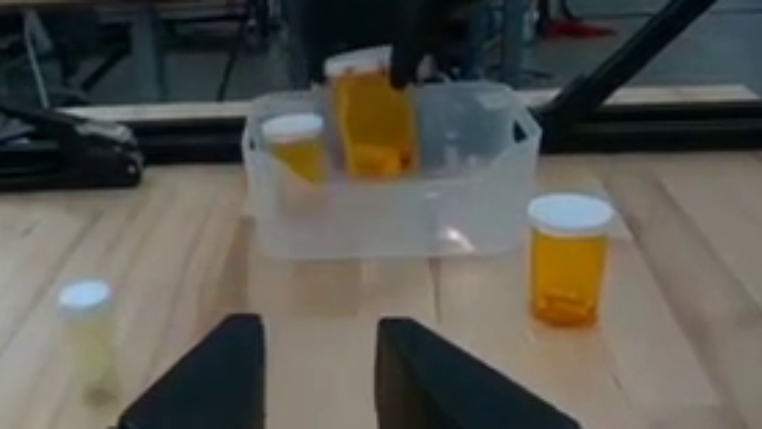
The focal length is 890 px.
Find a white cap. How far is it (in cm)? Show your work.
Pixel: (568, 215)
Endpoints: (529, 215), (612, 215)
Size in the image = 612 - 529 = 83 px
Real size ~ 4.5 cm
Depth = focal length * real size / size in the image = 890 * 4.5 / 83 = 48.3 cm
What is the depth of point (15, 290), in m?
0.59
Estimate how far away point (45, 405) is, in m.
0.47
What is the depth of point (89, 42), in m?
3.69
